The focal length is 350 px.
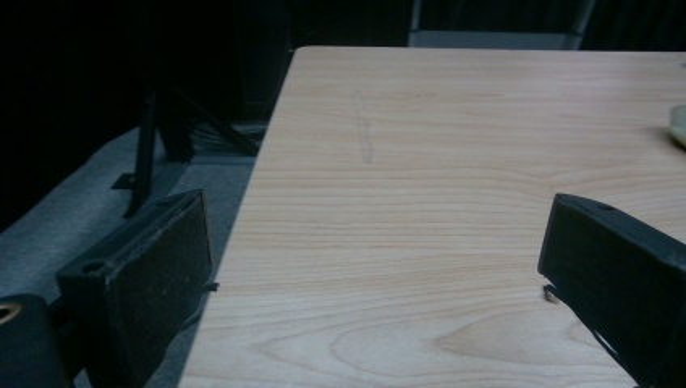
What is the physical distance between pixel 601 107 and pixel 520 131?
0.406ft

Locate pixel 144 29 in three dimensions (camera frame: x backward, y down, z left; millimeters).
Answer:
(-1021, -483, 581)

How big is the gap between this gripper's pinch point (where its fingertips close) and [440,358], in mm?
70

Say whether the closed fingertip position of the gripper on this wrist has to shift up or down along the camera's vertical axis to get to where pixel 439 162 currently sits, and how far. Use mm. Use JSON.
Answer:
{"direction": "up", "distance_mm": 31}

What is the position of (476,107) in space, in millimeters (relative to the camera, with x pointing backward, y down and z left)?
(-348, -86, -132)

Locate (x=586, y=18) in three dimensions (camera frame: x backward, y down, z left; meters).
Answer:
(-1.333, -0.674, -0.931)

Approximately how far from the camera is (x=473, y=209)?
8.49 inches

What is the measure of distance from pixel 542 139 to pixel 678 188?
0.092 metres

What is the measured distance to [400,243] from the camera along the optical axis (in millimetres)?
191

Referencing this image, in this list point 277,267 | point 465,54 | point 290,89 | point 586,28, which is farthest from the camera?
point 586,28

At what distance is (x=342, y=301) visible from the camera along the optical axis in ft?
0.526

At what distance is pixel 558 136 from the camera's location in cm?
29.9

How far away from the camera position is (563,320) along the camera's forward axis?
0.501 ft

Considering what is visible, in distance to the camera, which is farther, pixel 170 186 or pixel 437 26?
pixel 437 26

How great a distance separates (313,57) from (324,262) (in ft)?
1.269

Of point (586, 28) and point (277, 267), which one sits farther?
point (586, 28)

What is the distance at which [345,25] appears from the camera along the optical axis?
1.369m

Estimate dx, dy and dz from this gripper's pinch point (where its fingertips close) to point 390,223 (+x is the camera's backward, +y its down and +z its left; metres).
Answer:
(-0.091, 0.010, -0.018)

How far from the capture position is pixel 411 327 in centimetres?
15.0

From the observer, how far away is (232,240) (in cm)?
19.3

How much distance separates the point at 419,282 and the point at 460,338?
1.26 inches

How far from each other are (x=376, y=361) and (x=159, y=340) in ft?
0.306

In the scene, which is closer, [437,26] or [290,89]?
[290,89]

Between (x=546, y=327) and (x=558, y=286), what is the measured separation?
80 millimetres

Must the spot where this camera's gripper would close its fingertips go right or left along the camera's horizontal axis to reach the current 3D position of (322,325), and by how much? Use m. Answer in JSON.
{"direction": "left", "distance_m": 0.018}

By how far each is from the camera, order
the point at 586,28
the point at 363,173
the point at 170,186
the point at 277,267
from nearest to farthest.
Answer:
1. the point at 277,267
2. the point at 363,173
3. the point at 170,186
4. the point at 586,28

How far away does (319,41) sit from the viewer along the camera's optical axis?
138.7cm
